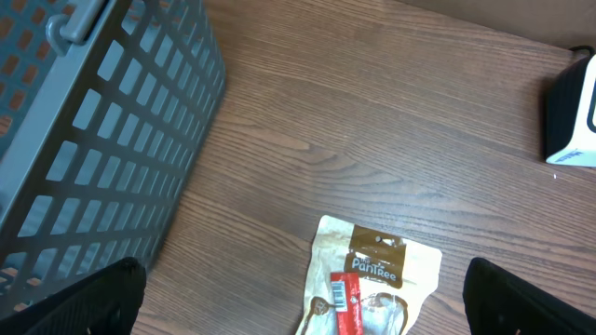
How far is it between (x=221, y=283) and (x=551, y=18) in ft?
1.802

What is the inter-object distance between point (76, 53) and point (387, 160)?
1.139 ft

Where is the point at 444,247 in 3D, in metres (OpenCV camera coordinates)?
(0.184, 0.100, 0.381)

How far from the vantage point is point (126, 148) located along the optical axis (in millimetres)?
244

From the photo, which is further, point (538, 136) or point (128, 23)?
point (538, 136)

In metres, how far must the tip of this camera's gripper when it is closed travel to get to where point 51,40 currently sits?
0.173

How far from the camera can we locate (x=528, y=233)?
0.377 metres

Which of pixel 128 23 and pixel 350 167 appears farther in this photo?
pixel 350 167

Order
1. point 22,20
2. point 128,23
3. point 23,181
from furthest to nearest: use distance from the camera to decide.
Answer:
point 22,20 → point 128,23 → point 23,181

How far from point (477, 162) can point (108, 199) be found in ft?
1.382

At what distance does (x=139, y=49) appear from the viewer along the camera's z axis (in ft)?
0.713

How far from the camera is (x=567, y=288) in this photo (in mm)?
362

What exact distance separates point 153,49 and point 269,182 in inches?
8.80

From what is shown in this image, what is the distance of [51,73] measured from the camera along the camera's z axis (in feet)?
0.513

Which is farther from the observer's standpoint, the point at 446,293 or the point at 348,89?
the point at 348,89

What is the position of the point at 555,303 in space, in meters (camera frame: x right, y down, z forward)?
(0.055, 0.029, 0.064)

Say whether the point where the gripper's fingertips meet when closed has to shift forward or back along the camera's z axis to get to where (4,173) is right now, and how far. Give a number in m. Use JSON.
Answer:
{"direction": "forward", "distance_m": 0.052}

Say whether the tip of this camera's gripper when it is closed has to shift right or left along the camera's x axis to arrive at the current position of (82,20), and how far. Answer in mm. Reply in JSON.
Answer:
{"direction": "left", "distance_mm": 109}

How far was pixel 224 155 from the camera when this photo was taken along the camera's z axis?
42.5 cm

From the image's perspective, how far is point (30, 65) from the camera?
0.385 meters

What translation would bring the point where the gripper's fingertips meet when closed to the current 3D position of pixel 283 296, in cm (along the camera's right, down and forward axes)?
(-1.9, 13.0, 29.0)

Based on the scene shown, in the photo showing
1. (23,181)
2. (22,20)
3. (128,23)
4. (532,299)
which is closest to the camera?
(532,299)

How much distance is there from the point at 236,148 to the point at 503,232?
1.204 ft

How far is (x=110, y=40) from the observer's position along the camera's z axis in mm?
173

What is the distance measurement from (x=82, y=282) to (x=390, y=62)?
442mm

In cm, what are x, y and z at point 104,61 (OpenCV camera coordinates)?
(-12.8, -7.0, 19.7)

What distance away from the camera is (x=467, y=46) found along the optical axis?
0.429m
